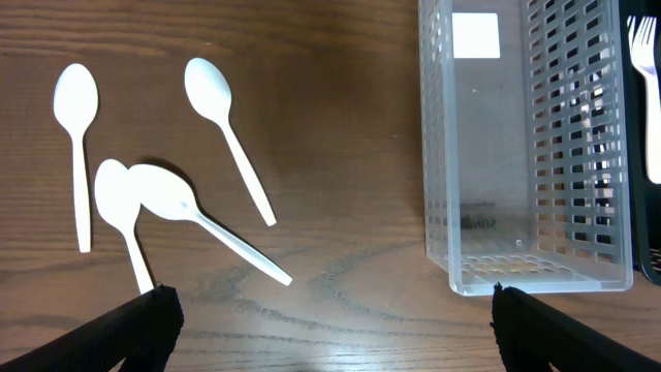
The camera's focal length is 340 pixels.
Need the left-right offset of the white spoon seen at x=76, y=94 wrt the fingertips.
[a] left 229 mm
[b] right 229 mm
a
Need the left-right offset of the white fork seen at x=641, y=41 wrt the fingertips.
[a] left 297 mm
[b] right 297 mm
b
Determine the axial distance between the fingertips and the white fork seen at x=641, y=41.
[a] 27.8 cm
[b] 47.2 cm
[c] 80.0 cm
a
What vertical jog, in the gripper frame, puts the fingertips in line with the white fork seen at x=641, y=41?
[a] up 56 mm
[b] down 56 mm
a
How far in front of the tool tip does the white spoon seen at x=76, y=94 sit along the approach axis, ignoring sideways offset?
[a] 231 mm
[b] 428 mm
a
